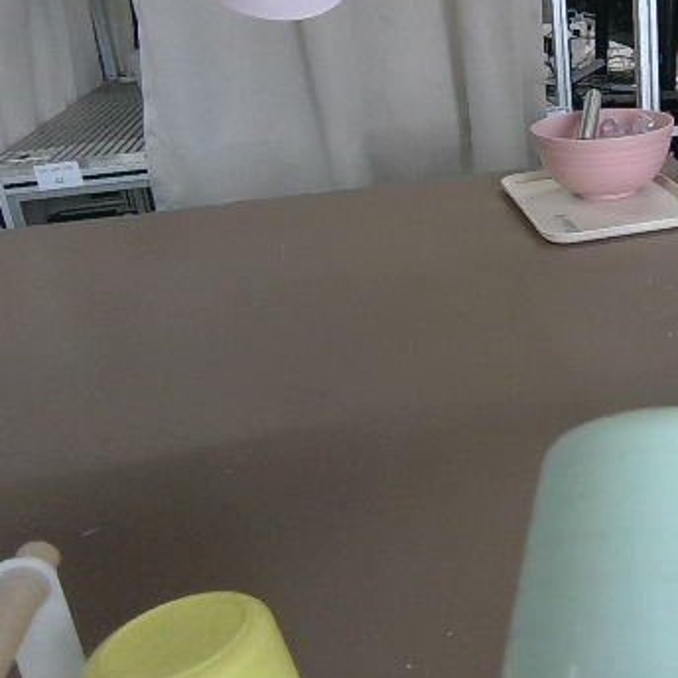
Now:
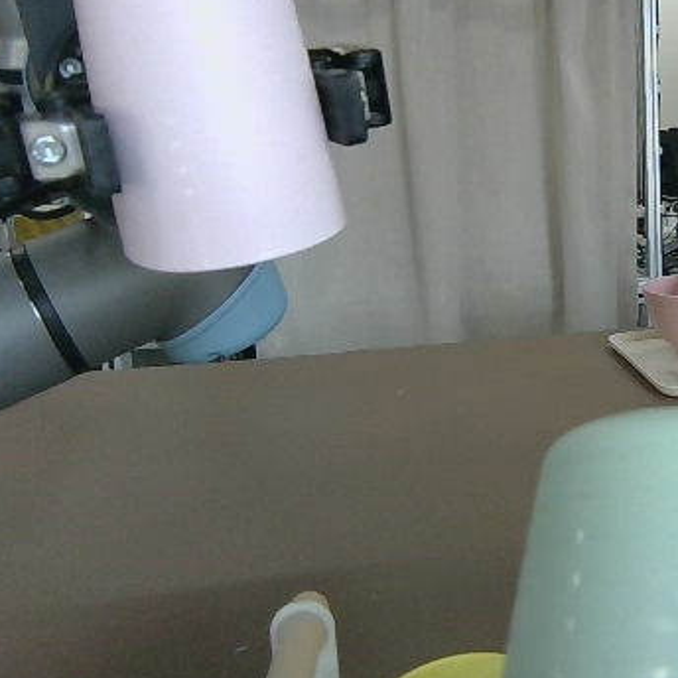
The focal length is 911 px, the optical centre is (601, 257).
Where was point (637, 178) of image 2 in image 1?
[542, 2]
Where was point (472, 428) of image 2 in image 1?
[350, 286]
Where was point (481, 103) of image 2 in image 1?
out of view
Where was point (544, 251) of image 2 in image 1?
[448, 83]
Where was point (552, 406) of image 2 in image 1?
[435, 259]
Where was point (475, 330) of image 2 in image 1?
[381, 167]
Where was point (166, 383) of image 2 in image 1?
[40, 246]
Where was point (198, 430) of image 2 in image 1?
[68, 298]
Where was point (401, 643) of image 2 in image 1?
[250, 520]
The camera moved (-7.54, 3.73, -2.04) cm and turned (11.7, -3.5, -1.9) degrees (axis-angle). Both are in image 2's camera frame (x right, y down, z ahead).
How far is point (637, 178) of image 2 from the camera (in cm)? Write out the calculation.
Match in image 1: (542, 2)
Lens distortion: small
Corrected for the turn = (542, 2) rotated by (-11.7, 3.5, 1.9) degrees = (604, 194)
Disparity in x = 604 - 637 = -33 px
Pixels from centre = 604 - 601 = 3 px
Depth = (focal length × move right - pixels from centre × move ahead) / disparity = (911 × (-7.54) - 3 × (-2.04)) / (-33) = (-6868.94 - (-6.12)) / (-33) = -6862.82 / (-33) = 208.0 cm
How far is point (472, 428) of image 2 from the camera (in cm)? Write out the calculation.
Match in image 1: (350, 286)
Lens distortion: small
Corrected for the turn = (350, 286) rotated by (-11.7, 3.5, 1.9) degrees = (399, 467)
Disparity in x = 399 - 472 = -73 px
Pixels from centre = 399 - 601 = -202 px
Depth = (focal length × move right - pixels from centre × move ahead) / disparity = (911 × (-7.54) - (-202) × (-2.04)) / (-73) = (-6868.94 - 412.08) / (-73) = -7281.02 / (-73) = 99.7 cm
